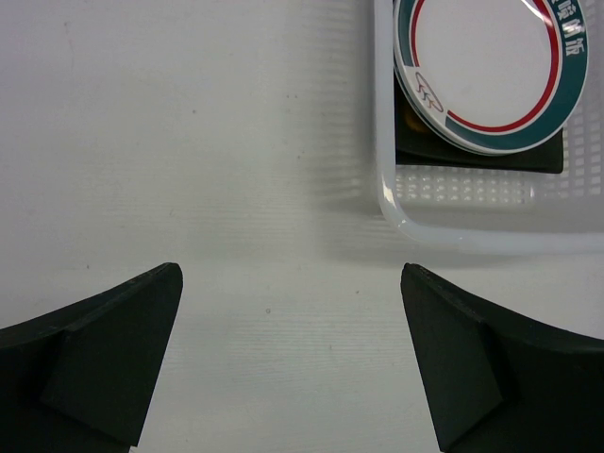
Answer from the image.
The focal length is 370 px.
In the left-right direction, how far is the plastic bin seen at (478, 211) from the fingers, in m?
right by 0.185

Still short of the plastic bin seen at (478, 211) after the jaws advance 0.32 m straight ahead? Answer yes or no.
no

